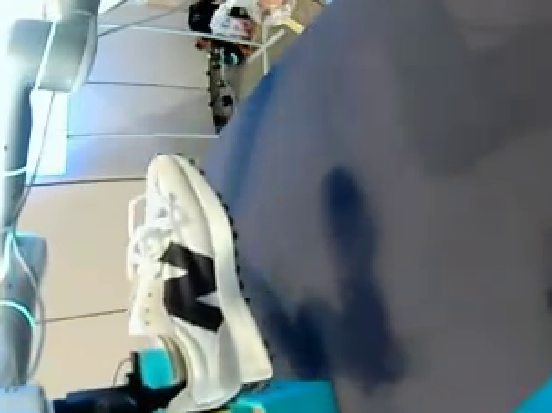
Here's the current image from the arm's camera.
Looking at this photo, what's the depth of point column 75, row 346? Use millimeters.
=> Somewhere near 2028 mm.
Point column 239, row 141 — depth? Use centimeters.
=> The camera is 92.0 cm from point column 239, row 141.
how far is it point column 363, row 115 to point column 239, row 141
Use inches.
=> Straight line: 16.6 in.
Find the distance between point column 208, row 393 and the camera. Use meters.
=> I'd estimate 0.361 m.
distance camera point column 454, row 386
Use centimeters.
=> About 39.9 cm.
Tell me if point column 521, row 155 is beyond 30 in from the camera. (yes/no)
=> No.
